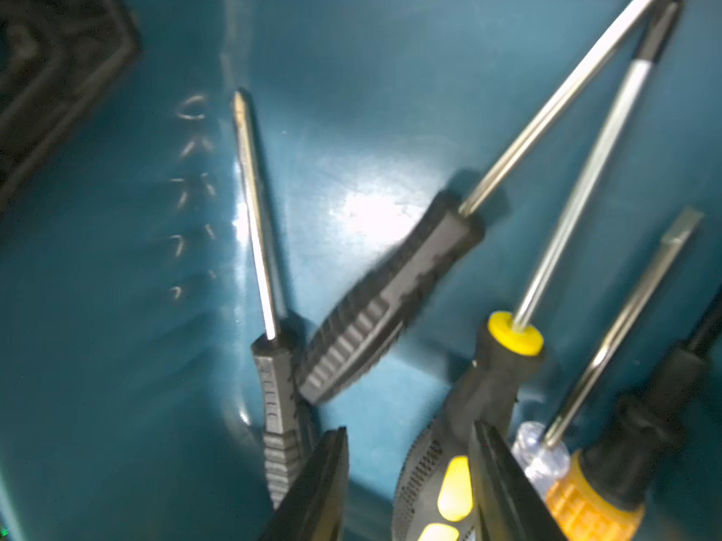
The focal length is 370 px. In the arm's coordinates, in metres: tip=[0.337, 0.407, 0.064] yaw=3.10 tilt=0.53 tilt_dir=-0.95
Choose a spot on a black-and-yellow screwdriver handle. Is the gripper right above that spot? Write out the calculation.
Black-and-yellow screwdriver handle: pixel (453, 463)
Going straight down, the gripper lands at: (433, 404)
Gap right in the picture ≈ 0.008 m
Gap up in the picture ≈ -0.014 m
Picture right, in the arm's axes = (cos(yaw), sin(yaw)) = (cos(3.10), sin(3.10)) = (-0.999, 0.042)
Picture up, in the arm's axes = (-sin(yaw), cos(yaw)) = (-0.042, -0.999)
Move = gap right × picture right + gap up × picture up = 0.008 × (-0.999, 0.042) + (-0.014) × (-0.042, -0.999) = (-0.007, 0.014) m
Target = tip + move = (0.337, 0.407) + (-0.007, 0.014) = (0.330, 0.421) m
Length of the move = √((-0.007)² + 0.014²) = 0.016 m
Lined up (within 0.02 m)? 0.016 < 0.02, so yes
